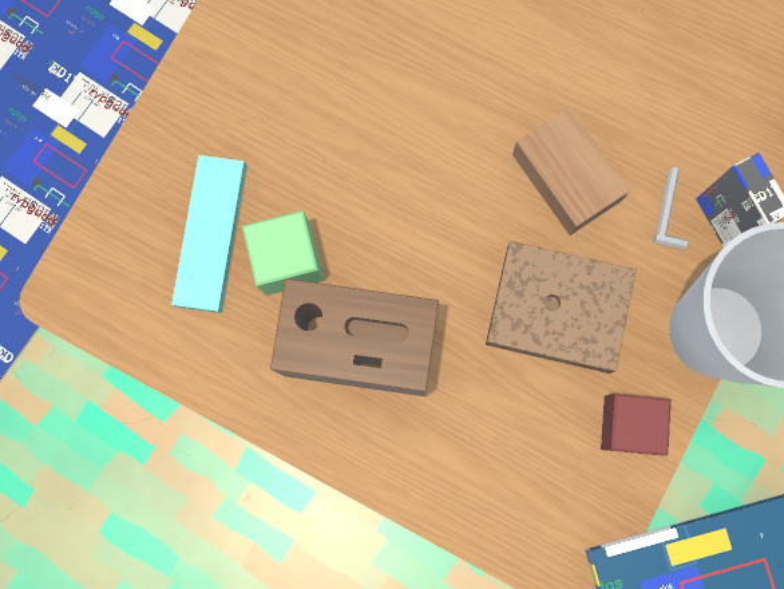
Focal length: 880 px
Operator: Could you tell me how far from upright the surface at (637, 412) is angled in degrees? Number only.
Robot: 90
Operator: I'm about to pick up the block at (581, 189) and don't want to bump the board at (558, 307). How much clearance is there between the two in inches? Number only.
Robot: 0.6
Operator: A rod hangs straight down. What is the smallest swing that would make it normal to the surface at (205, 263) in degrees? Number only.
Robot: 0
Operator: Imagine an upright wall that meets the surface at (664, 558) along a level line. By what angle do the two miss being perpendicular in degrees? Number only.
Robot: 0
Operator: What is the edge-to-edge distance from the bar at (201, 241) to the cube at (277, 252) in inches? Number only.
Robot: 0.4
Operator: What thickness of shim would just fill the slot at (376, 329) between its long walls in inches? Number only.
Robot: 0.4
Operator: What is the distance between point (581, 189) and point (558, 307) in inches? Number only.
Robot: 2.6
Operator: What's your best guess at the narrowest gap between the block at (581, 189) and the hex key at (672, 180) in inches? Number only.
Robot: 0.9
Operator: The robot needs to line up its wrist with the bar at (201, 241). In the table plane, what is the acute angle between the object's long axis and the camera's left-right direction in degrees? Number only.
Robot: 82
